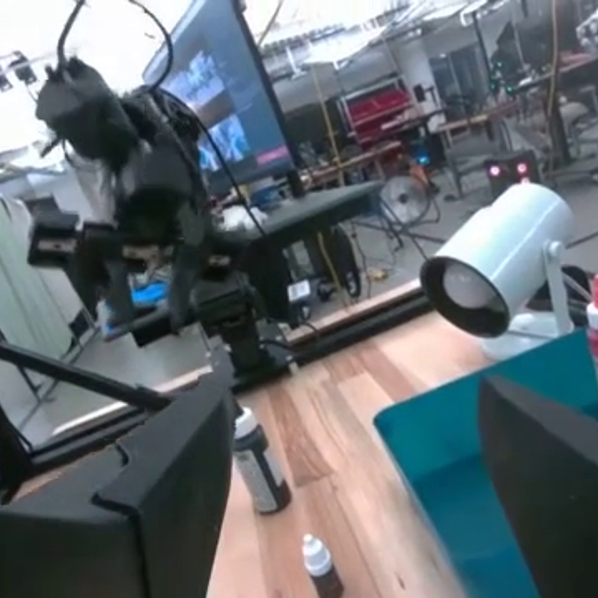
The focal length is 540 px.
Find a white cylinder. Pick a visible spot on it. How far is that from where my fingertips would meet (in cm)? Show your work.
Where the fingertips would meet: pixel (357, 392), depth: about 10.9 cm
White cylinder: pixel (482, 274), depth: about 51.6 cm
Ahead = object depth - fingertip depth = 51.6 - 10.9 = 40.7 cm
Right of the fingertips: about 16.0 cm
Down from the fingertips: about -4.4 cm
Distance = sqrt(ahead^2 + right^2 + down^2) = sqrt(40.7^2 + 16.0^2 + (-4.4)^2) = 44.0 cm
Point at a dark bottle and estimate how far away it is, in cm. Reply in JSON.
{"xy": [321, 567], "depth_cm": 35.9}
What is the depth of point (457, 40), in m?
4.520
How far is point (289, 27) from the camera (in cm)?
439.3
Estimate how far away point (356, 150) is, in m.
4.710
